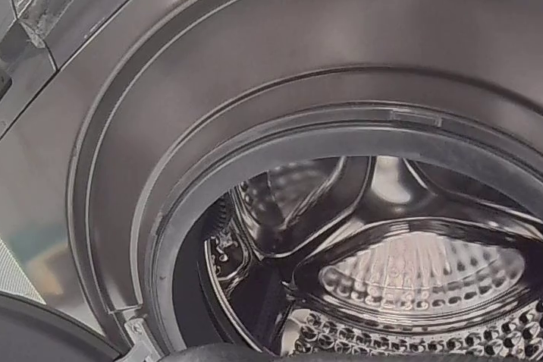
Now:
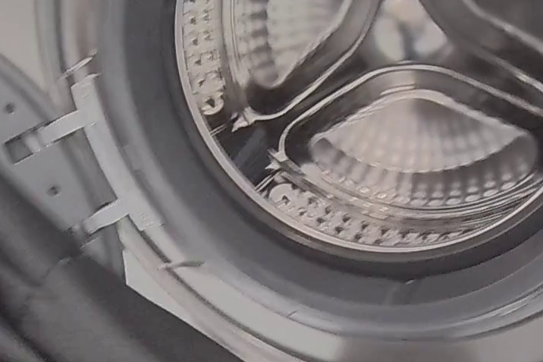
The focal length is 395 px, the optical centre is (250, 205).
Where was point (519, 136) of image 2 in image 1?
[513, 256]
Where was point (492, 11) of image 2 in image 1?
hidden
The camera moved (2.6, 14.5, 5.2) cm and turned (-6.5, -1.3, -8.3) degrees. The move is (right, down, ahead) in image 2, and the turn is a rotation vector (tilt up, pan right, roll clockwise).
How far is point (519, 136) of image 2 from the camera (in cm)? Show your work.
In image 1: (513, 256)
Lens distortion: too large to triangulate
Depth by eye ≈ 40.2 cm
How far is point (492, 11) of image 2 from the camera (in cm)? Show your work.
In image 1: hidden, so can't triangulate
Depth by eye ≈ 34.7 cm
